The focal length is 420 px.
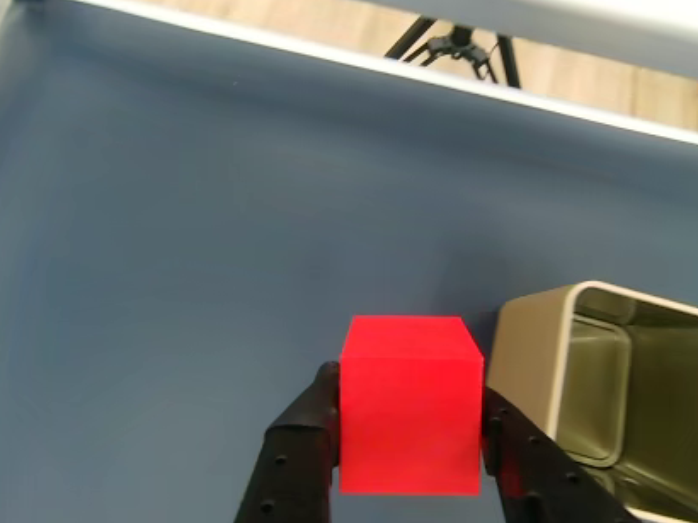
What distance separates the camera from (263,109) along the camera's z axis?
244 mm

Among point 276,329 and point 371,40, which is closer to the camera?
point 276,329

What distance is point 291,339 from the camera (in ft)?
0.791

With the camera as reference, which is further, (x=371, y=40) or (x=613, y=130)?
(x=371, y=40)

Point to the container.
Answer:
(639, 399)

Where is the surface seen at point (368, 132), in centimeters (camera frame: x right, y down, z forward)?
(1.2, -7.6, 24.0)

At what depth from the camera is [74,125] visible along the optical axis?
0.252 metres

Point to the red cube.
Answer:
[409, 404]

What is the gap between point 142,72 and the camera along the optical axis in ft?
0.822

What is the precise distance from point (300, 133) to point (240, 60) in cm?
5.7

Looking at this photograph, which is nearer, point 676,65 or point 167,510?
point 676,65

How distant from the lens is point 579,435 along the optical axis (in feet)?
0.722

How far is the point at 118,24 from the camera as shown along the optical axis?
25.3 centimetres

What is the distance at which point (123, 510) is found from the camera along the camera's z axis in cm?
24.4

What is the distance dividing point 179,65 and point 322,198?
0.382ft

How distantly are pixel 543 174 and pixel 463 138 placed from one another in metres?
0.052

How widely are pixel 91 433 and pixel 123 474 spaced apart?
0.092 ft

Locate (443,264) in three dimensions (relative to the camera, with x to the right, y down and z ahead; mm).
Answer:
(55, 2, 237)

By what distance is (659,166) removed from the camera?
9.07 inches
